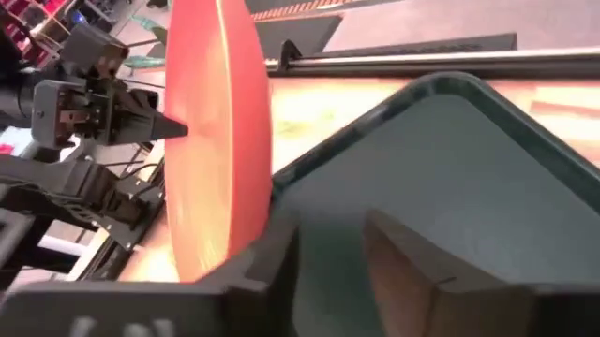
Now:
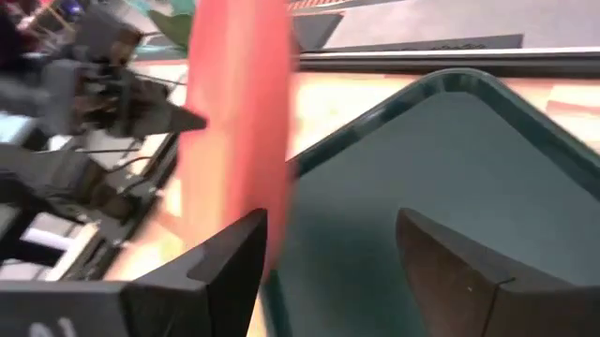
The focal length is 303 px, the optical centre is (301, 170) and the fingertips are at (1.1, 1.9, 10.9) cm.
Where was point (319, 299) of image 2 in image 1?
[317, 297]
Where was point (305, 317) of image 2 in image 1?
[305, 315]
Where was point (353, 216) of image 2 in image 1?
[348, 217]
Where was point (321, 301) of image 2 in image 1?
[319, 300]
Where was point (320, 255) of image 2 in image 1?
[317, 255]
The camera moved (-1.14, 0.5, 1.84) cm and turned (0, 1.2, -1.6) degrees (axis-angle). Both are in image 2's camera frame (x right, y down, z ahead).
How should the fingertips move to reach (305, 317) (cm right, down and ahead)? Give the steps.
Same point in image 1: (305, 315)
Lens distortion: small
Corrected for the turn = (305, 315) rotated by (0, -1.2, 1.6) degrees = (295, 315)
Disparity in x = 295 - 305 = -10 px
Pixels from centre = 295 - 301 = -6 px
Depth = (focal length × move right - pixels from centre × move ahead) / disparity = (303 × (-1.14) - (-6) × 1.84) / (-10) = (-345.42 - (-11.04)) / (-10) = -334.38 / (-10) = 33.4 cm
Right of the camera ≈ 0.4 cm
Down from the camera ≈ 16.4 cm
Offset = (right, down, depth) - fingertips = (0.4, 16.4, 33.4) - (1.1, 1.9, 10.9) = (-0.7, 14.5, 22.5) cm
Between the fingers? no
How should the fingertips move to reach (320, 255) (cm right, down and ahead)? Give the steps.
Same point in image 1: (317, 255)
Lens distortion: small, but the parallax is too slight for a reliable depth
Estimated depth ≈ 36.2 cm
Right of the camera = (x - centre x) × depth / focal length = (320 - 301) × 36.2 / 303 = 2.3 cm
Down from the camera = (y - centre y) × depth / focal length = (255 - 170) × 36.2 / 303 = 10.2 cm
Offset = (right, down, depth) - fingertips = (2.3, 10.2, 36.2) - (1.1, 1.9, 10.9) = (1.2, 8.3, 25.3) cm
Between the fingers? no
